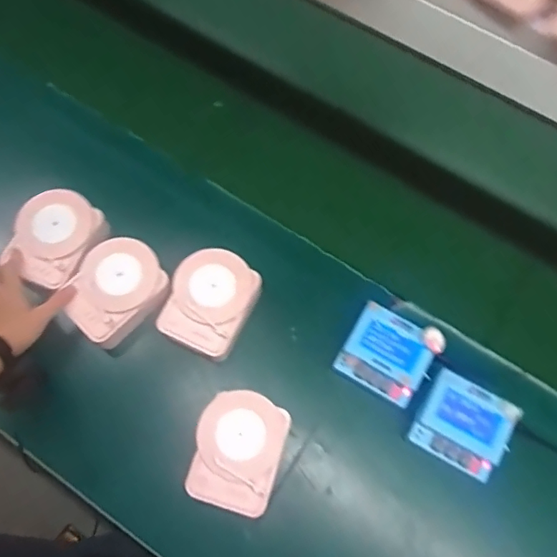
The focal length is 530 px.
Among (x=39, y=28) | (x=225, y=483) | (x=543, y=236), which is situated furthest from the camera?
(x=39, y=28)

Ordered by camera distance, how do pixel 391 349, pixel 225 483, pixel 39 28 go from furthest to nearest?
pixel 39 28
pixel 391 349
pixel 225 483

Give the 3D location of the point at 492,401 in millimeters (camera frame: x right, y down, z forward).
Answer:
(261, 150, 643)

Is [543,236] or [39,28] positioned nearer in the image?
[543,236]

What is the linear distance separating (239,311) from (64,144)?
0.948m

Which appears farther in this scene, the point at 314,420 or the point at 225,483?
the point at 314,420

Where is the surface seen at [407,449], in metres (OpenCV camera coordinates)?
(0.160, 0.212, 0.654)

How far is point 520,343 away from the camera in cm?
85.4

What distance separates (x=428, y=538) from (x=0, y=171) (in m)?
1.339

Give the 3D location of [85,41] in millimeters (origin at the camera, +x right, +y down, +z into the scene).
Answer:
(-433, -531, 1182)

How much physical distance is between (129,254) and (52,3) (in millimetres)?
750

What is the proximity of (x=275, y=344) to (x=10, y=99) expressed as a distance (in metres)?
0.991

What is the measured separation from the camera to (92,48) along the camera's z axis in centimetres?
119.4

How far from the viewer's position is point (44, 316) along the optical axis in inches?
25.98

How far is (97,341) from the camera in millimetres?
670

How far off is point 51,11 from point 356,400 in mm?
1047

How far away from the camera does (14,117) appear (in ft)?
4.281

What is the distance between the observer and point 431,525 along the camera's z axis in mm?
636

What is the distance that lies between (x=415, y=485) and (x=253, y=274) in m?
0.333

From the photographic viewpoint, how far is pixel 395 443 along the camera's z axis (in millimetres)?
658

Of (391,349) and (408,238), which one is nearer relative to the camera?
(391,349)

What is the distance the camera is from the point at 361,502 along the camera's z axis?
0.651 meters

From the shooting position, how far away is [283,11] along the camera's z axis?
1367 mm
